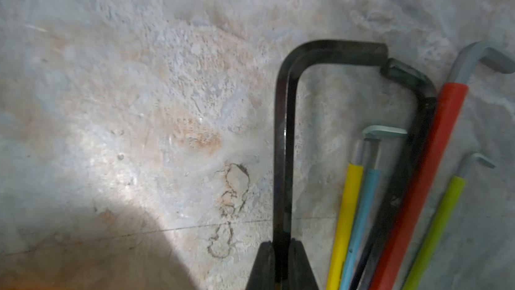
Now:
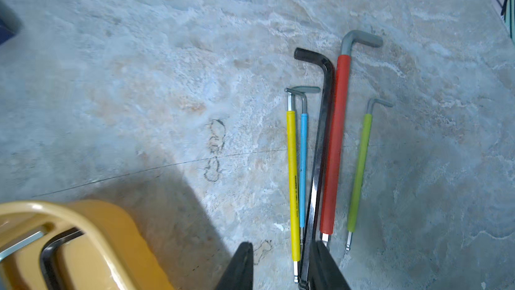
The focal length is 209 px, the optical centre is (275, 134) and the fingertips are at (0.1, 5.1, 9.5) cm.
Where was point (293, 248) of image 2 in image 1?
out of view
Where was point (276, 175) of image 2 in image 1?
[313, 252]
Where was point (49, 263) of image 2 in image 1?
out of view
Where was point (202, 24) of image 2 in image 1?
out of view
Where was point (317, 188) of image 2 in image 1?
[370, 276]
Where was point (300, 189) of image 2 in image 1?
[344, 274]
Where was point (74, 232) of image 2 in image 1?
out of view
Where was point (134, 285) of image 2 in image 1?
out of view
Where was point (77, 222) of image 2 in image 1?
out of view
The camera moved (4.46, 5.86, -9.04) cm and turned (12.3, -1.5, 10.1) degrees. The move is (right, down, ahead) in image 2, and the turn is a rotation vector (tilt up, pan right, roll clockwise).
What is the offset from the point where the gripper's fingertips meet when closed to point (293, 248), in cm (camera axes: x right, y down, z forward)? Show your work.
In image 1: out of view, so can't triangulate
Depth ≈ 20.6 cm
Right of the camera ≈ 1.7 cm
Down from the camera ≈ 10.5 cm
Offset = (right, down, depth) − fingertips = (1.7, 10.5, 20.6) − (0.1, 5.1, 9.5) = (1.6, 5.4, 11.1) cm
Between the fingers? no
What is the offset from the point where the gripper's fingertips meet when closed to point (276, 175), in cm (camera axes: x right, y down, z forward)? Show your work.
In image 1: (313, 252)
Lens distortion: small
With the camera's turn undone = (313, 252) rotated by (-12.3, 1.5, -10.1) degrees = (353, 310)
Shift in y = 310 − 175 = 135 px
Pixels from centre = 310 − 134 = 176 px
Depth = (focal length × move down − pixels from centre × move ahead) ÷ shift = (209 × 5.86 − 176 × (-9.04)) ÷ 135 = (1224.74 − (-1591.04)) ÷ 135 = 2815.78 ÷ 135 = 20.9 cm
Right of the camera ≈ 0.0 cm
Down from the camera ≈ 3.8 cm
Offset = (right, down, depth) − fingertips = (0.0, 3.8, 20.9) − (0.1, 5.1, 9.5) = (-0.1, -1.3, 11.4) cm
Between the fingers? no
